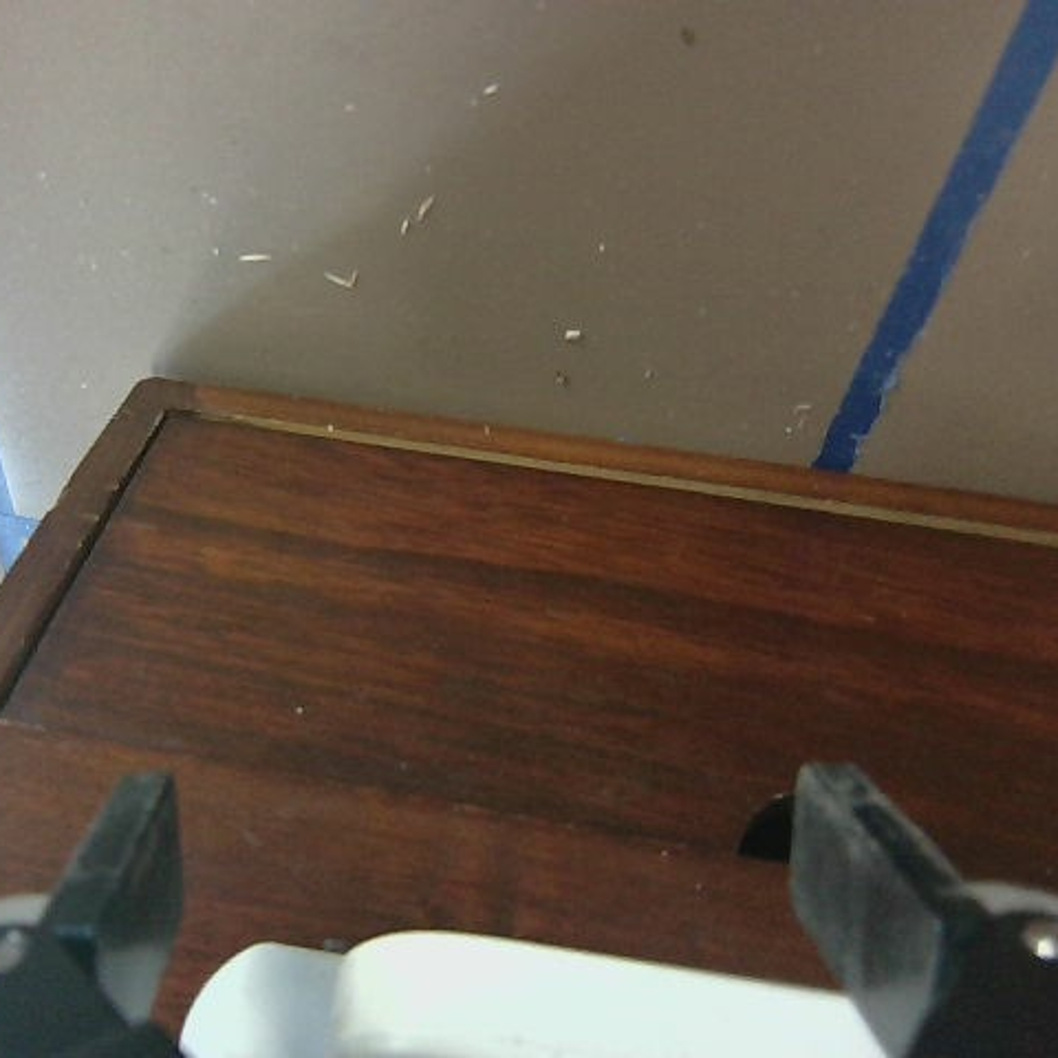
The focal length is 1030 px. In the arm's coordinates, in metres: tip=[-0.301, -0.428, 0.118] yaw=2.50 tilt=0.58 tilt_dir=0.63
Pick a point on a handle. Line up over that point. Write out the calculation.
Handle: pixel (525, 990)
Going straight down, the gripper lands at: (563, 336)
Offset right in the image ≈ 0.010 m (measured parallel to the ground, though from here the point appears left of the landing spot)
Offset up in the image ≈ -0.008 m
Image right, in the arm's axes = (cos(yaw), sin(yaw)) = (cos(2.50), sin(2.50)) = (-0.801, 0.598)
Image up, in the arm's axes = (-sin(yaw), cos(yaw)) = (-0.598, -0.801)
Move = offset right × image right + offset up × image up = 0.010 × (-0.801, 0.598) + (-0.008) × (-0.598, -0.801) = (-0.003, 0.012) m
Goal = tip + move = (-0.301, -0.428) + (-0.003, 0.012) = (-0.304, -0.416) m
Length of the move = √((-0.003)² + 0.012²) = 0.012 m
Lined up to begin with (within 0.02 m)? 0.012 < 0.02, so yes
